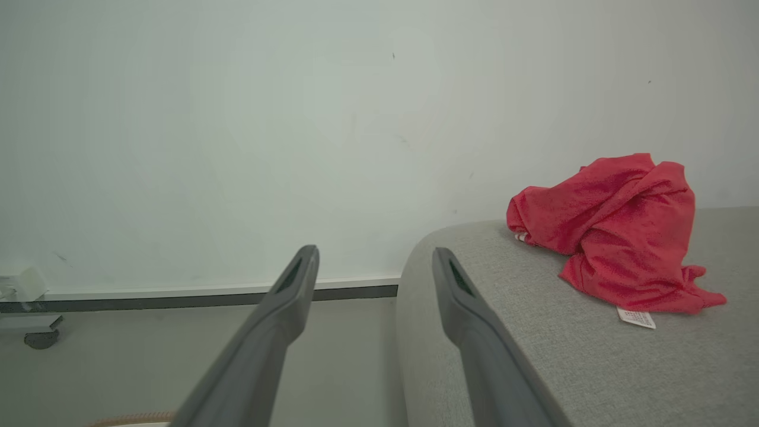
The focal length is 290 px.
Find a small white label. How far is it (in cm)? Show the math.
Position in the image: (635, 317)
Opposite edges: (618, 315), (653, 321)
Apparent size = √((653 - 618)² + (321 - 315)²) = 36 px
Real size ≈ 2.8 cm
Distance = focal length · real size / apparent size = 290 · 2.8 / 36 = 22.6 cm
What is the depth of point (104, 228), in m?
0.695
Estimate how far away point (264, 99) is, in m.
0.577
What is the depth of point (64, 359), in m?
0.662
